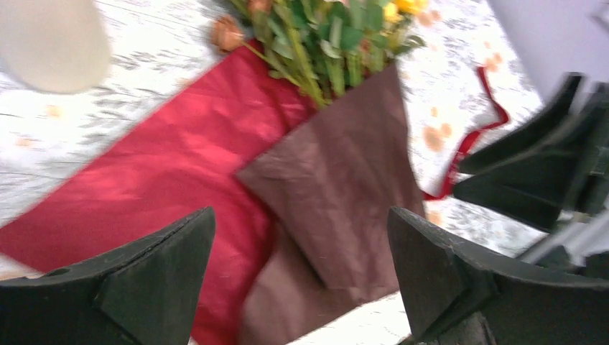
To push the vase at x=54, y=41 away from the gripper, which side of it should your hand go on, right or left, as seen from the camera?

right

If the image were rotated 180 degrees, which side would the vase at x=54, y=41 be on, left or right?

right

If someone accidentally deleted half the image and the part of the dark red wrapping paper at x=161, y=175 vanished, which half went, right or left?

left

